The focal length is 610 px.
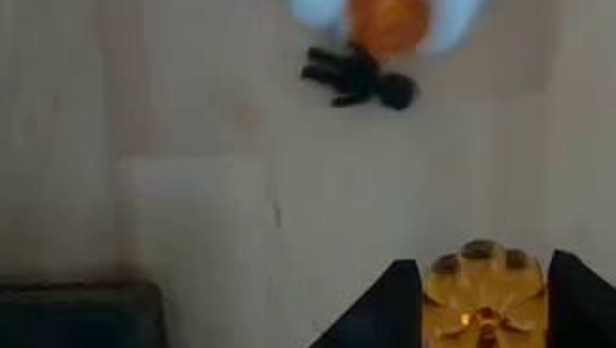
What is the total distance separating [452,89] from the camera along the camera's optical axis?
0.629ft

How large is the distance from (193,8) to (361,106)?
5.8 centimetres

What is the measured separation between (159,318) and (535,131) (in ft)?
0.449

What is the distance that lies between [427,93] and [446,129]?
0.013 m

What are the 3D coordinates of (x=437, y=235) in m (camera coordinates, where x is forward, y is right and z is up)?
(0.202, 0.043, -0.021)

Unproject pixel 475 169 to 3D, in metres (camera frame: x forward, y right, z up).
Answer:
(0.196, 0.055, 0.002)

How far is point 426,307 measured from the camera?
98mm

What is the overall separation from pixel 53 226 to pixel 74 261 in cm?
1.3

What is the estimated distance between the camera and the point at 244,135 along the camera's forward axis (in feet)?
0.662

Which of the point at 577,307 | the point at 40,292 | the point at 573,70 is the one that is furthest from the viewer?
the point at 40,292

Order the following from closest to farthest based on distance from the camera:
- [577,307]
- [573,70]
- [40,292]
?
[577,307], [573,70], [40,292]

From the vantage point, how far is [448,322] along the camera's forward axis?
97 mm

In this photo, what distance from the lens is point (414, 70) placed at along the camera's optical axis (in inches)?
7.55

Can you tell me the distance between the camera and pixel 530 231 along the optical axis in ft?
0.652

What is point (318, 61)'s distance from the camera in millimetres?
189

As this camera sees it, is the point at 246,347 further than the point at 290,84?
Yes

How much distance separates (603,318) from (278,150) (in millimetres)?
138

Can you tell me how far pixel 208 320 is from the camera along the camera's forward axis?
0.217 meters

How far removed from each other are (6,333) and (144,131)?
78 millimetres

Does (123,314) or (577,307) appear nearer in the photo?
(577,307)

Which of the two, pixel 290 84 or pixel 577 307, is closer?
pixel 577 307

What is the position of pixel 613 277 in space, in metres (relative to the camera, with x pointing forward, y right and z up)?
(0.199, 0.106, -0.036)

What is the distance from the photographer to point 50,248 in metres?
0.216
